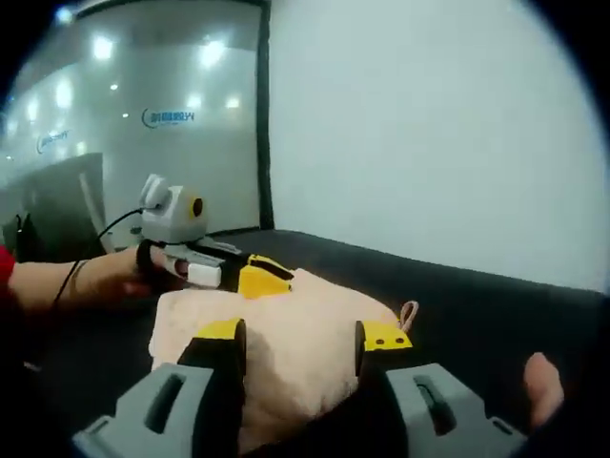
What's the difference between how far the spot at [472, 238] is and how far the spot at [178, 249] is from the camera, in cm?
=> 11 centimetres
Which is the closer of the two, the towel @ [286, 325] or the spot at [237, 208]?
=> the towel @ [286, 325]
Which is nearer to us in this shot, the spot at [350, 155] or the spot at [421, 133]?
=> the spot at [421, 133]
